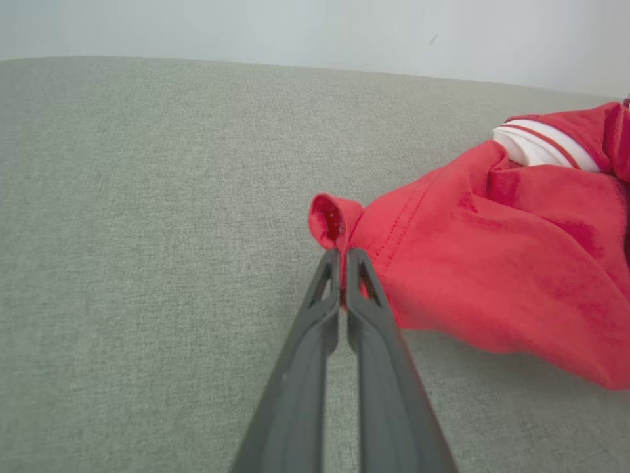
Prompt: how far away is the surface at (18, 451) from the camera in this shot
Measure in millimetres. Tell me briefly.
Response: The surface at (18, 451) is at a depth of 122 millimetres.

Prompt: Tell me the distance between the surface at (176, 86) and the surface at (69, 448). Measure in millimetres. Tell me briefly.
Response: distance from the surface at (176, 86) to the surface at (69, 448) is roughly 263 millimetres

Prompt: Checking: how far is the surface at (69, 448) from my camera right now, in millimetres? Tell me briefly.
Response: Seen from the camera, the surface at (69, 448) lies at a depth of 125 millimetres.

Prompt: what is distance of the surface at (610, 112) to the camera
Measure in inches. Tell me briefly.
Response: The estimated depth of the surface at (610, 112) from the camera is 8 inches.

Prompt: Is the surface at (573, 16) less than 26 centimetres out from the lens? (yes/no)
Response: No

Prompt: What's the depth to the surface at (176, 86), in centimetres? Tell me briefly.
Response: From the viewpoint of this photo, the surface at (176, 86) is 28 centimetres away.

